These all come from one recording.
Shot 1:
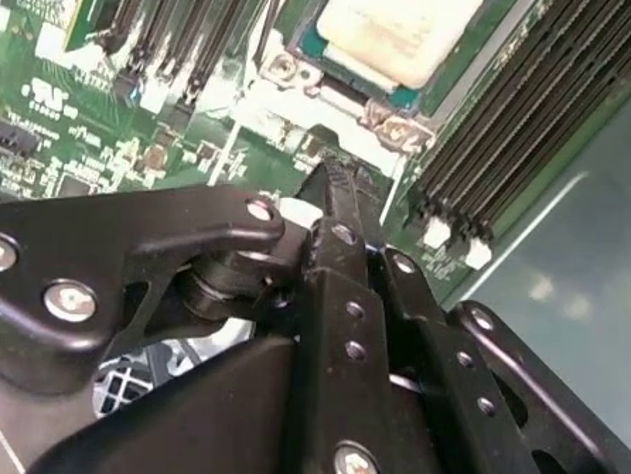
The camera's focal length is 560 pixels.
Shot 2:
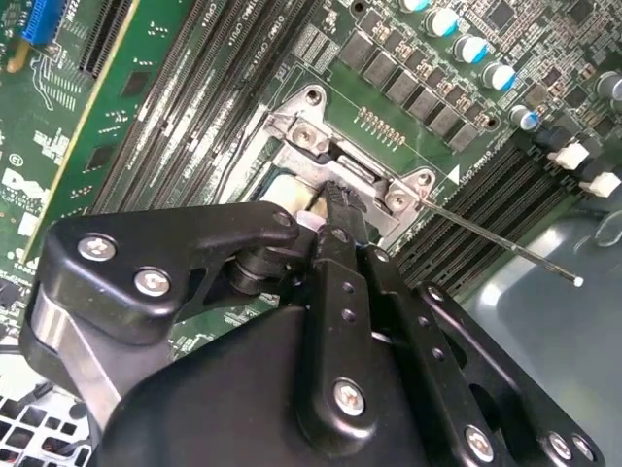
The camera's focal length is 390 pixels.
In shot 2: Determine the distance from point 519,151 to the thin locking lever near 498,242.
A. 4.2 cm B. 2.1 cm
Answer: A
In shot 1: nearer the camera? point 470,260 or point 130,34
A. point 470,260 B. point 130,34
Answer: B
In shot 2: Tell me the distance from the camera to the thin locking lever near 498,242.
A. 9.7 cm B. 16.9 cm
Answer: B
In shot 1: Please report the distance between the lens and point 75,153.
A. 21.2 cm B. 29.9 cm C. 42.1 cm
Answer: A
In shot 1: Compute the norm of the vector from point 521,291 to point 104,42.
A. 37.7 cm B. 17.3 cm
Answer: B
